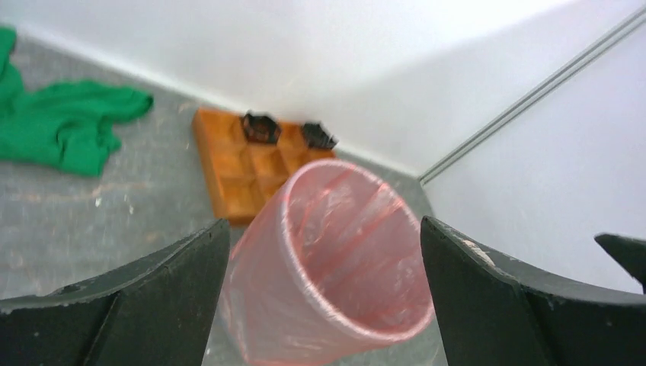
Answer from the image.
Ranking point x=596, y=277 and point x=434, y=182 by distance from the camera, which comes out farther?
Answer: point x=434, y=182
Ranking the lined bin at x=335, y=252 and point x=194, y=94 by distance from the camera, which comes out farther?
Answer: point x=194, y=94
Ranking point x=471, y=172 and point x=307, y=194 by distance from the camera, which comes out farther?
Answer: point x=471, y=172
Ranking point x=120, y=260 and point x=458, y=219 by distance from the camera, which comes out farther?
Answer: point x=458, y=219
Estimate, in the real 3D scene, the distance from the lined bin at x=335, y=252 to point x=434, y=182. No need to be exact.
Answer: ~0.74 m
